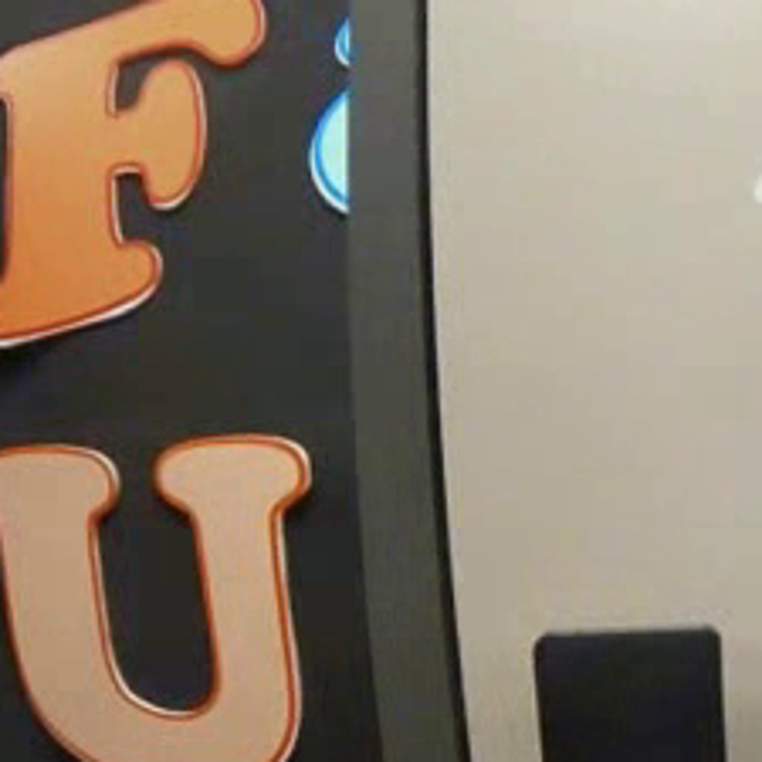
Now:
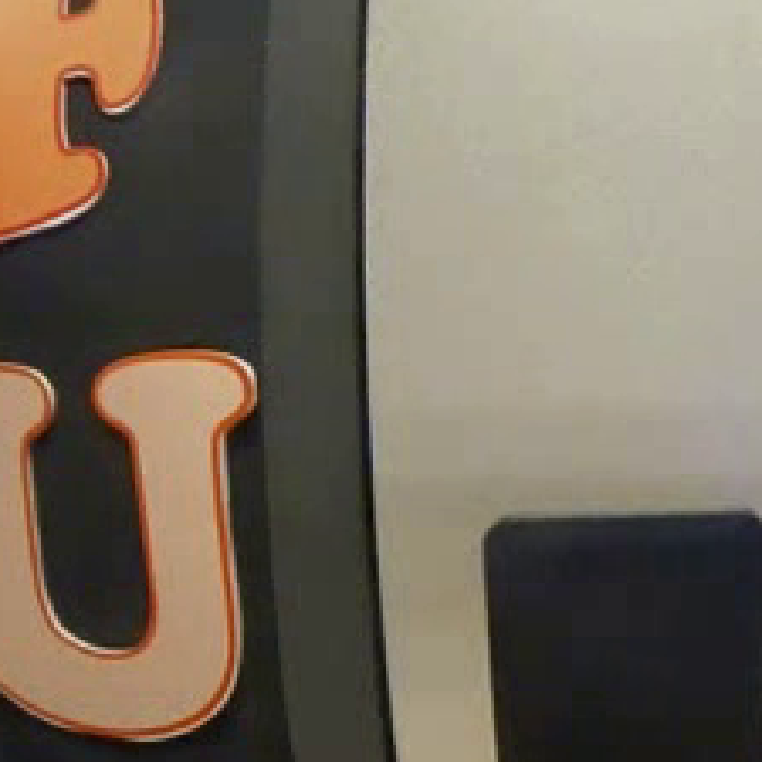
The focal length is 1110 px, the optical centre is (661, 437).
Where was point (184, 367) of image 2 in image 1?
[242, 451]
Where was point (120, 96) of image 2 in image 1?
[168, 192]
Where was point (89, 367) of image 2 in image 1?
[150, 450]
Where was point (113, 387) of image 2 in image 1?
[174, 470]
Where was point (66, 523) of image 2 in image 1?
[131, 595]
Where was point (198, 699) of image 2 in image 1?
[260, 756]
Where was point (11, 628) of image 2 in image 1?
[80, 692]
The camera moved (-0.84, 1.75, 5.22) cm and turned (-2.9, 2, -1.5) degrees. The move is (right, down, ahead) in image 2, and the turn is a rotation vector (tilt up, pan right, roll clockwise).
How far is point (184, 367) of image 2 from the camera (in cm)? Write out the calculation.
In image 1: (242, 451)
Lens distortion: too large to triangulate
Depth by eye ≈ 70.0 cm
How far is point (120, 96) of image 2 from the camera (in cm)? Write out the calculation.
In image 1: (168, 192)
Lens distortion: too large to triangulate
Depth by eye ≈ 70.4 cm
